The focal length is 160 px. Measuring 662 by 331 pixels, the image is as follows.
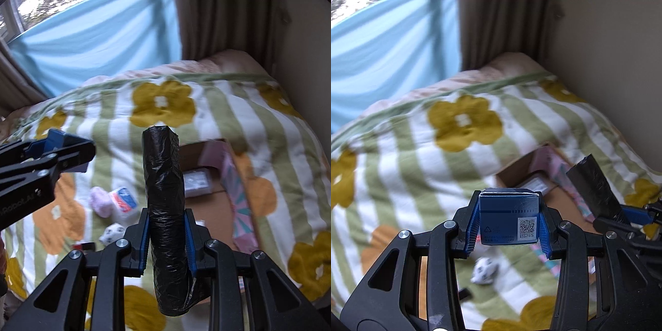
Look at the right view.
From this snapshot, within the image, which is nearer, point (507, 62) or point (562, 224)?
point (562, 224)

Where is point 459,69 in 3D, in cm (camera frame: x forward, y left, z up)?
(72.4, 21.1, 51.6)

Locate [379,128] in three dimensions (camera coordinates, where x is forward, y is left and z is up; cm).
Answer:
(46.0, 44.6, 13.0)

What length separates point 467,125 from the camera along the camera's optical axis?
1.639 ft

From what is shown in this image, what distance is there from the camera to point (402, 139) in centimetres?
47.1

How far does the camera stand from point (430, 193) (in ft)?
1.326

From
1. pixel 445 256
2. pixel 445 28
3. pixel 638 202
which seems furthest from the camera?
pixel 445 28

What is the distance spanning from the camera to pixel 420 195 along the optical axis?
399mm

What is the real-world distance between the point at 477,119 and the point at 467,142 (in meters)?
0.104

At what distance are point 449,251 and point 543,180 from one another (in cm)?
36.6

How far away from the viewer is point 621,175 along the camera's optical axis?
43.4 cm

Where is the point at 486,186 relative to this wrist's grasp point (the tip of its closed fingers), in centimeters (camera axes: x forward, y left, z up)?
(29.1, 3.7, -2.9)

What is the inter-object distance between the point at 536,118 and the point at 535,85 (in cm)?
29.8

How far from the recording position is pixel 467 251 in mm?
70

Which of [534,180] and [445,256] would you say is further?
[534,180]

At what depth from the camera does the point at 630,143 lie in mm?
567

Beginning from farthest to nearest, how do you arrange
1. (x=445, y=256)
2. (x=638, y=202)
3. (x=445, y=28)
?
(x=445, y=28) > (x=638, y=202) > (x=445, y=256)

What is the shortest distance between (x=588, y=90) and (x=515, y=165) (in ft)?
2.209

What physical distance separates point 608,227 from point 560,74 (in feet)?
3.116

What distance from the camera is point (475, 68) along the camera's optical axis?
72.6 cm

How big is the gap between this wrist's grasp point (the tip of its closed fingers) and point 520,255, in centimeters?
27.9

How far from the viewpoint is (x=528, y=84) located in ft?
2.197

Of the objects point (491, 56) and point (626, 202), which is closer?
point (626, 202)

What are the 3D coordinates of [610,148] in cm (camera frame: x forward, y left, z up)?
(47.8, -42.6, 5.7)

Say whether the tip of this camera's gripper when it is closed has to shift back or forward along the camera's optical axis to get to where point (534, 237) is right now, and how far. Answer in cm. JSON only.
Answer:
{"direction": "back", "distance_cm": 4.0}

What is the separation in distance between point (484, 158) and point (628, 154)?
603 mm

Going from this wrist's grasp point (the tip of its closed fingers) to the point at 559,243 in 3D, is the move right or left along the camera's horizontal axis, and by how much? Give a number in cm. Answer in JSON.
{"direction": "right", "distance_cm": 2.1}
